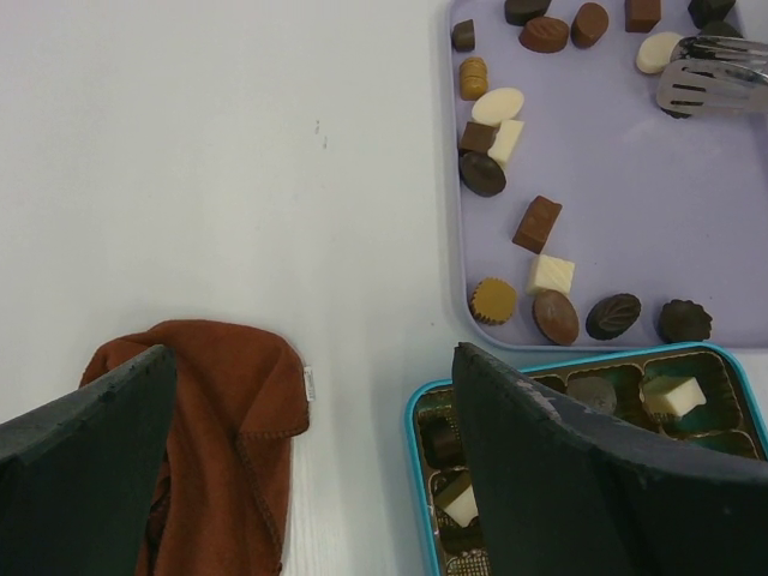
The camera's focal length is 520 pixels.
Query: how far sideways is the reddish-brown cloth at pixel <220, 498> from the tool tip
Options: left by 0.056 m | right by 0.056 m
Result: left by 0.056 m
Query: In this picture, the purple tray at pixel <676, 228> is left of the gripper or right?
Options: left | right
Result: right
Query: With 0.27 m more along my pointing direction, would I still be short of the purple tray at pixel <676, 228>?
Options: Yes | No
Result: No
